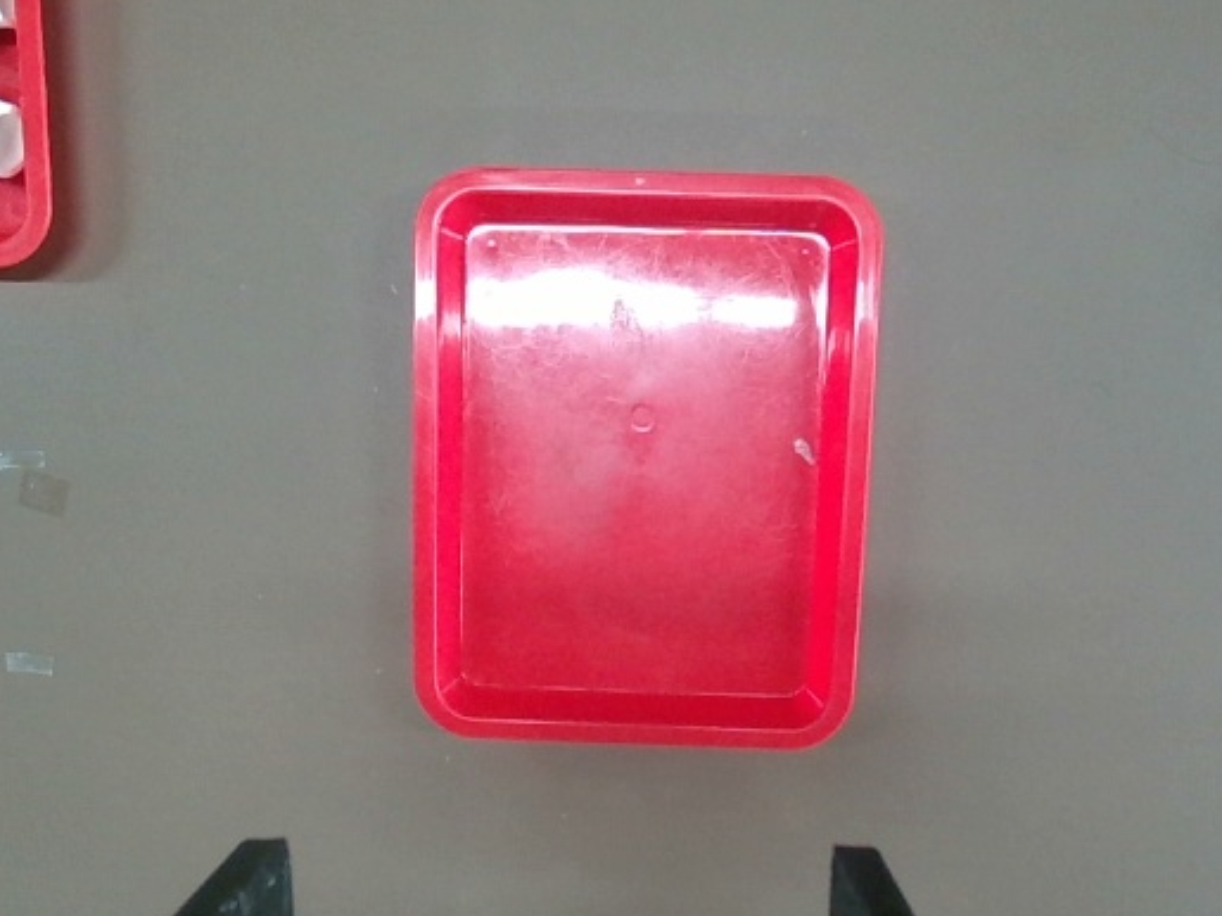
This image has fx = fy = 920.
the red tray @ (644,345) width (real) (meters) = 0.26
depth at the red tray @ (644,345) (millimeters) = 551
